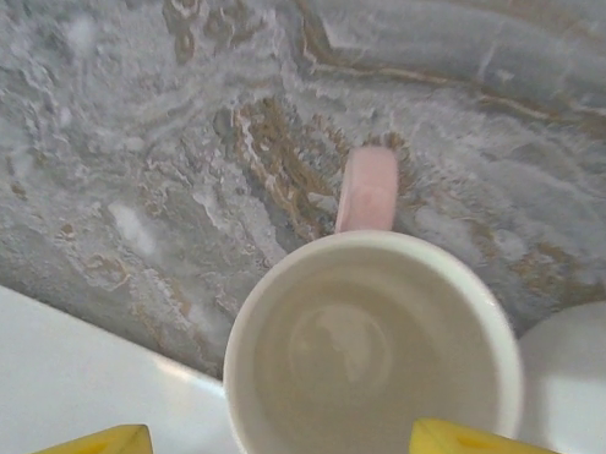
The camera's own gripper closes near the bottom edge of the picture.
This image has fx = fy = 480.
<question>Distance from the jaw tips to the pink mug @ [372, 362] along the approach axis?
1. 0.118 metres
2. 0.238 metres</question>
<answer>1.</answer>
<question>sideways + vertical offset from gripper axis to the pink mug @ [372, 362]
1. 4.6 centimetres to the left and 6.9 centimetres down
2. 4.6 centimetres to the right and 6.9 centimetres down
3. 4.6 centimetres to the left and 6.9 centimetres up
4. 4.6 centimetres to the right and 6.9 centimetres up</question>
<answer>2.</answer>
